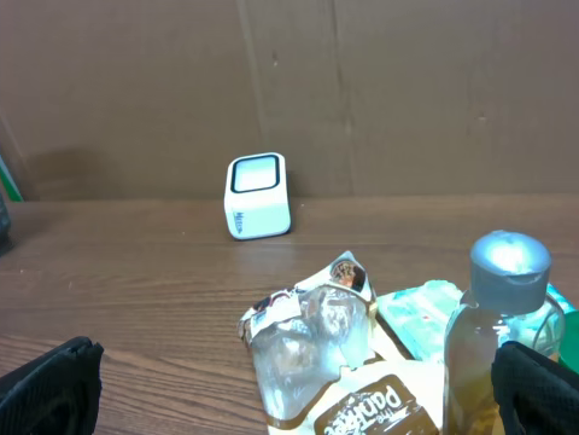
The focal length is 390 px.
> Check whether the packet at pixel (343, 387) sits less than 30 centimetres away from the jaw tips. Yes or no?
Yes.
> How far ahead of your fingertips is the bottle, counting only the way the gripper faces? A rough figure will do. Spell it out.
Seven centimetres.
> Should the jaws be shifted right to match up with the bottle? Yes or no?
Yes.
